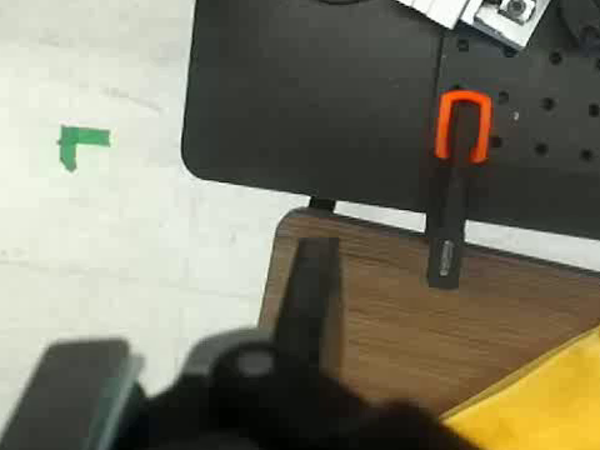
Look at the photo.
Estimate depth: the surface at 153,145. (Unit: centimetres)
141.1

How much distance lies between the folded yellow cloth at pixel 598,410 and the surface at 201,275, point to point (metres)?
0.918

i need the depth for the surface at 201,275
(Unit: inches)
57.0

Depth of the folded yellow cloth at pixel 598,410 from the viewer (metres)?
0.598

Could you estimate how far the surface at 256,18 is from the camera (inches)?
20.7

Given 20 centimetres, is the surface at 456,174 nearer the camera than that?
Nope.

